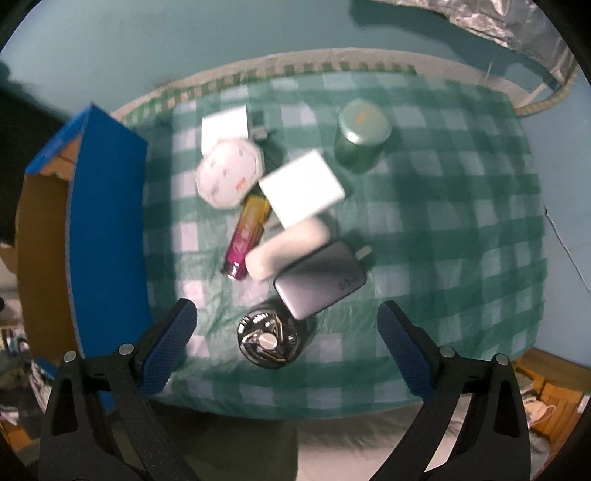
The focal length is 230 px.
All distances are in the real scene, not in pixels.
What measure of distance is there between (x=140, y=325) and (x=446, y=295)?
327 mm

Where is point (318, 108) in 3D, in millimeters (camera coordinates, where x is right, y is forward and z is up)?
(34, 217, 142)

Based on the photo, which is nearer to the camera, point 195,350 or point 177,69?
point 195,350

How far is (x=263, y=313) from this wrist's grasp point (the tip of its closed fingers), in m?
0.067

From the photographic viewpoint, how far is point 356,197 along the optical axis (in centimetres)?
20.5

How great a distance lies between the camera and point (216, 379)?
0.686ft

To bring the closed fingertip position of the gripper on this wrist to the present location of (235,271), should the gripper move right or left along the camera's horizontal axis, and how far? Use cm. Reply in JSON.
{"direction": "left", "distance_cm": 4.9}

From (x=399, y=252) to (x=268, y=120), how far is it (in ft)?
0.625

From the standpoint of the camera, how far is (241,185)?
0.197 meters

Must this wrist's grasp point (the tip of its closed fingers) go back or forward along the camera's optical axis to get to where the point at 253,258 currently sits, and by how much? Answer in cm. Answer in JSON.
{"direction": "forward", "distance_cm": 5.3}

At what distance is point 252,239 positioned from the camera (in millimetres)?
209

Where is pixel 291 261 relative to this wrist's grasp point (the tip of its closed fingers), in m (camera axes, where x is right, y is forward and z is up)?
(0.003, 0.047, 0.020)

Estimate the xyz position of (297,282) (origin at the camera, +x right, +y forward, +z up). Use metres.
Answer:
(0.008, 0.170, -0.033)

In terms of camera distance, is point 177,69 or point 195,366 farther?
point 177,69

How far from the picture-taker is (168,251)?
22.9 cm

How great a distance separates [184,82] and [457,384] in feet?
2.961

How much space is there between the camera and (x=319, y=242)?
179 millimetres

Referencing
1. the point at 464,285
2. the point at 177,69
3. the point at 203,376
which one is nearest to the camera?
the point at 464,285

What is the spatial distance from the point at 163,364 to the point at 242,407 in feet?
0.626

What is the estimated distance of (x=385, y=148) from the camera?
204 millimetres

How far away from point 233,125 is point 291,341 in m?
0.209

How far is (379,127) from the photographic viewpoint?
0.151 metres

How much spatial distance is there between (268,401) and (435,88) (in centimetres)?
41.9

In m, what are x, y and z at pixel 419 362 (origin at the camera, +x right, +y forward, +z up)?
(0.049, 0.065, -0.045)

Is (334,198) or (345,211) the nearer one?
(334,198)

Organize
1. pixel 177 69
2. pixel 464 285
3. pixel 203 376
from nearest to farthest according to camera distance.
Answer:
pixel 464 285 < pixel 203 376 < pixel 177 69

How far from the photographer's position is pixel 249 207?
8.21 inches
